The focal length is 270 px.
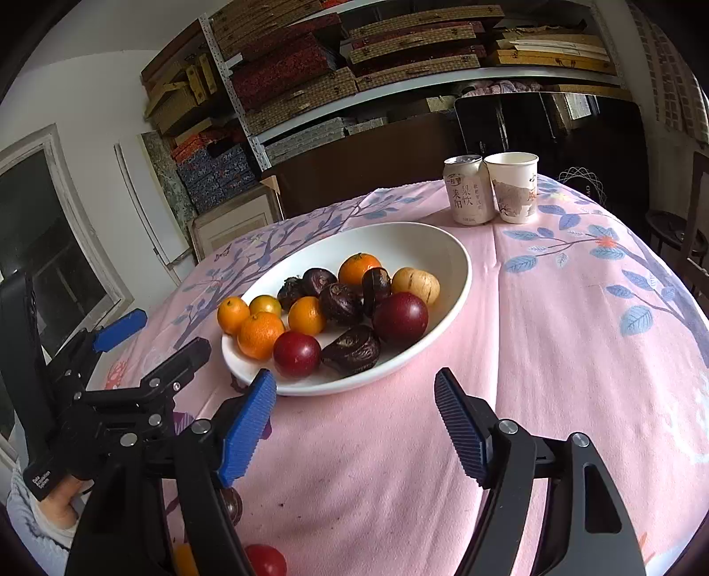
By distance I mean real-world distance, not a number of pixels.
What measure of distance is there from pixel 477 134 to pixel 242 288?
980 millimetres

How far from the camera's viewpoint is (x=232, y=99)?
37.09 inches

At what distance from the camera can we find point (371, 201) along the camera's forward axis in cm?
54.0

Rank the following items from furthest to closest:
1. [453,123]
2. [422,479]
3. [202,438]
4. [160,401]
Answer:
1. [453,123]
2. [422,479]
3. [160,401]
4. [202,438]

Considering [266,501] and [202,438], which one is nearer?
[202,438]

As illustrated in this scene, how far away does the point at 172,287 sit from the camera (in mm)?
1303

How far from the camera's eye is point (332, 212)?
55.4cm

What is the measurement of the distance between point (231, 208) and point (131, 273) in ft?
2.135

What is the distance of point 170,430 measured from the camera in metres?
0.095

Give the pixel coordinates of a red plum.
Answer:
[265, 559]

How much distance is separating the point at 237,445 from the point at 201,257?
1624 millimetres

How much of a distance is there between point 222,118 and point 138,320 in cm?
176.5

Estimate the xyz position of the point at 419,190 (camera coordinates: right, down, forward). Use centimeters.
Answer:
(12.8, -22.4, 50.8)

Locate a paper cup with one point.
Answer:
[514,186]

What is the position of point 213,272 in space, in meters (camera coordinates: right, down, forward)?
(-0.329, -0.069, 0.567)

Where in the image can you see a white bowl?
(457, 266)

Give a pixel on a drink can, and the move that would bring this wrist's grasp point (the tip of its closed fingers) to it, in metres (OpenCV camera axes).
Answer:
[468,191], offset (0.142, -0.179, 0.180)

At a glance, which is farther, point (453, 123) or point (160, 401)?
point (453, 123)

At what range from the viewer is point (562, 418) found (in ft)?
0.382

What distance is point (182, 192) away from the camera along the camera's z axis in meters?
1.349

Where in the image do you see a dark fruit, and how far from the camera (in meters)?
(233, 505), 0.129 meters

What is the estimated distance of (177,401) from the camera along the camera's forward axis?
0.826 ft
